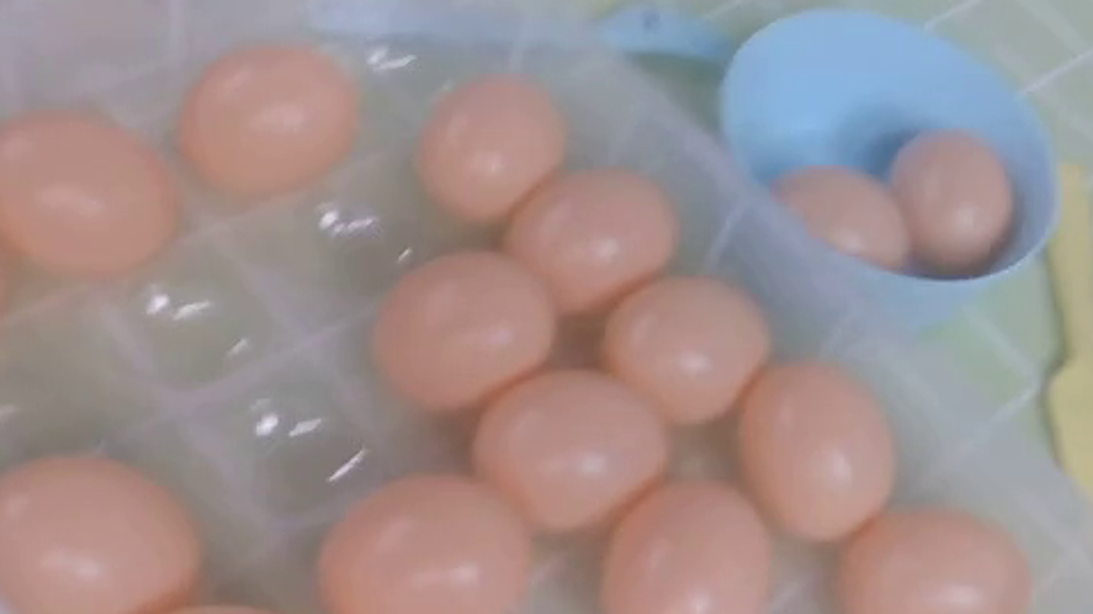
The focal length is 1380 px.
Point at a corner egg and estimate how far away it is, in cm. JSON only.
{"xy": [926, 585], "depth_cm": 38.0}
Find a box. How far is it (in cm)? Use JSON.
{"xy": [230, 376], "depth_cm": 39.0}
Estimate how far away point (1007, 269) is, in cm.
45.0
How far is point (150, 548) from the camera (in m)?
0.320
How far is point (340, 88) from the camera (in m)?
0.423
